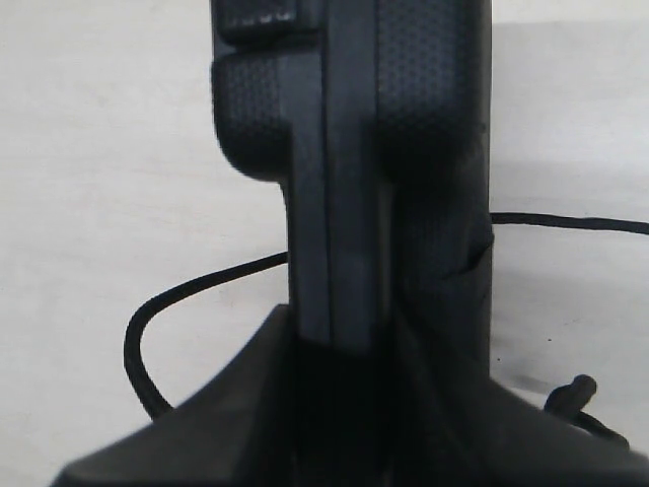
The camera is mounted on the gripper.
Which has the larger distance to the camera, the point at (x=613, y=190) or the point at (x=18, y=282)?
the point at (x=18, y=282)

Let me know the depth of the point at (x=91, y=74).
15.4 inches

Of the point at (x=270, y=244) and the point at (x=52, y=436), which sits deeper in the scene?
the point at (x=52, y=436)

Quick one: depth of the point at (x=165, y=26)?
14.4 inches

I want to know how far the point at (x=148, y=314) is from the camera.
15.2 inches

